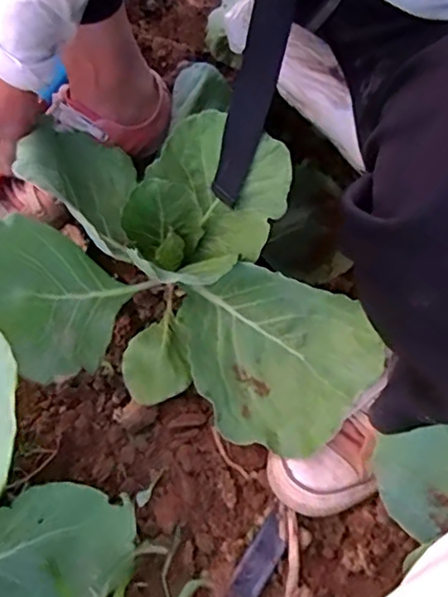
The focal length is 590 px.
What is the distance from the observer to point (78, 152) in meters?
0.521

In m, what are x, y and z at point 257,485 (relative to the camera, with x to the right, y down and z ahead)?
(0.026, 0.151, 0.492)

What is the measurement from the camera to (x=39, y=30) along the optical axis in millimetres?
397

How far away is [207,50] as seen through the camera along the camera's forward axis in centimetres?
68.3

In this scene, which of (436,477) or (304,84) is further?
(304,84)

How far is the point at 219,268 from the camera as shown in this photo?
447mm

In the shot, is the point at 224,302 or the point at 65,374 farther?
the point at 224,302

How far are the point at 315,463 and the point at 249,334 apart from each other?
116mm

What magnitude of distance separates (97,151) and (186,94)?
0.368ft

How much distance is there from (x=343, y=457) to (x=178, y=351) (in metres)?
0.158

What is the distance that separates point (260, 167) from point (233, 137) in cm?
3.2

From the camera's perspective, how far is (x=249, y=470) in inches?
19.41

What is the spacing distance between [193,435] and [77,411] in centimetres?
10.1

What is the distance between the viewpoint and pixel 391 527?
477 millimetres

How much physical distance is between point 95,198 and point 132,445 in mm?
217

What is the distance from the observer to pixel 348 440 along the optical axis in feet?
1.552

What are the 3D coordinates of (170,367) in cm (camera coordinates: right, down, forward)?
(-4.7, 5.8, 50.4)

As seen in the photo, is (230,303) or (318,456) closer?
(318,456)

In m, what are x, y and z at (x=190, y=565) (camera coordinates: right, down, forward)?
(-0.027, 0.203, 0.461)

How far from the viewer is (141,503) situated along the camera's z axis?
1.589 feet

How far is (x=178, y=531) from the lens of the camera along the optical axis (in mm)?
473
